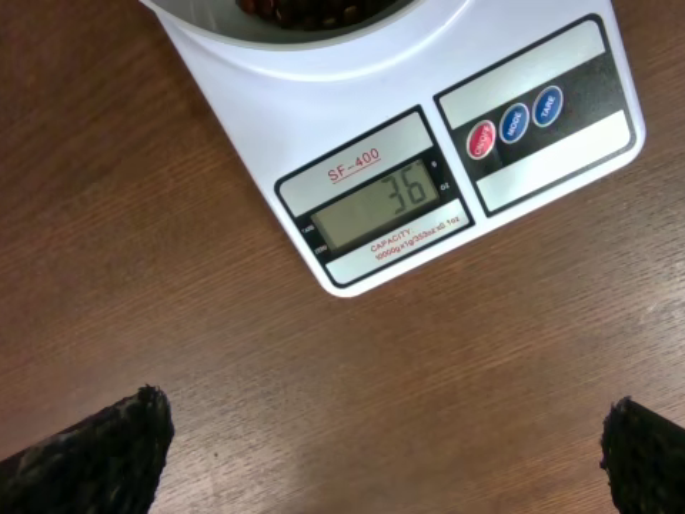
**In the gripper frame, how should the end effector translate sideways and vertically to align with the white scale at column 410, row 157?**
right by 6 millimeters, up by 26 millimeters

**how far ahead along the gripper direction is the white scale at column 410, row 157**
117 millimeters

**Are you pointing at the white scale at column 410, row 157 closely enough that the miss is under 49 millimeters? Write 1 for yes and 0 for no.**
1

